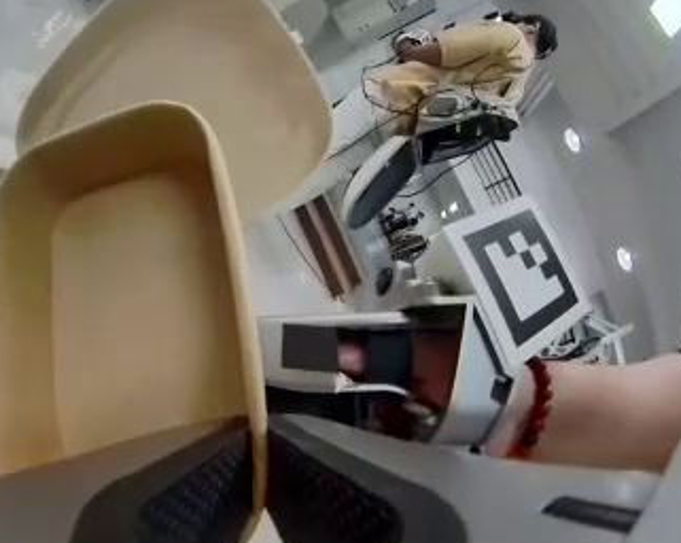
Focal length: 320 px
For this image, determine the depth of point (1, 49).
roughly 0.40 m
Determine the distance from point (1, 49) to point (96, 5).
roughly 0.75 m
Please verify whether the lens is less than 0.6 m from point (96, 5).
no
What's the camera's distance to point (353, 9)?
roughly 1.90 m
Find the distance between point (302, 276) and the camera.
roughly 2.06 m
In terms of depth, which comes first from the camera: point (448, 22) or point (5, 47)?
point (5, 47)
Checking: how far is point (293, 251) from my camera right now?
roughly 2.11 m
